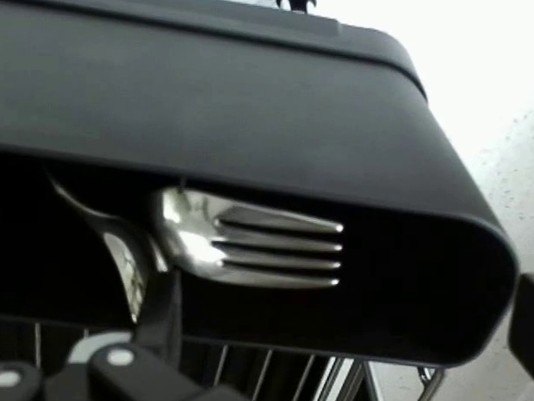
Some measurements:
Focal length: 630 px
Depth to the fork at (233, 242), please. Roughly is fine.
17 cm
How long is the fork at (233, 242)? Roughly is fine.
5 cm
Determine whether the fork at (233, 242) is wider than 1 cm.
yes
